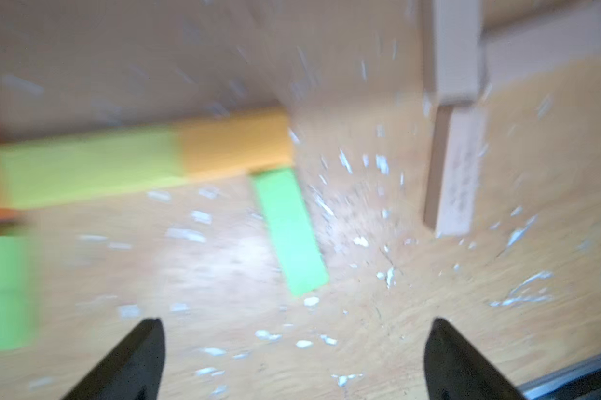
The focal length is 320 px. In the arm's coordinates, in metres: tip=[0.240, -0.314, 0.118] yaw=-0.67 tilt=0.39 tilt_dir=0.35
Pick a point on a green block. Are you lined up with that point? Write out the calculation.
Green block: pixel (289, 230)
Going straight down, the gripper lands at: (250, 213)
Offset right in the picture ≈ 0.022 m
Offset up in the picture ≈ -0.008 m
Picture right, in the arm's axes = (cos(yaw), sin(yaw)) = (cos(-0.67), sin(-0.67)) = (0.784, -0.621)
Picture up, in the arm's axes = (-sin(yaw), cos(yaw)) = (0.621, 0.784)
Move = offset right × picture right + offset up × picture up = 0.022 × (0.784, -0.621) + (-0.008) × (0.621, 0.784) = (0.012, -0.020) m
New position = tip + move = (0.240, -0.314) + (0.012, -0.020) = (0.252, -0.334) m
Distance to move = √(0.012² + (-0.020)²) = 0.023 m
Lined up (within 0.02 m)? 0.023 ≥ 0.02, so no
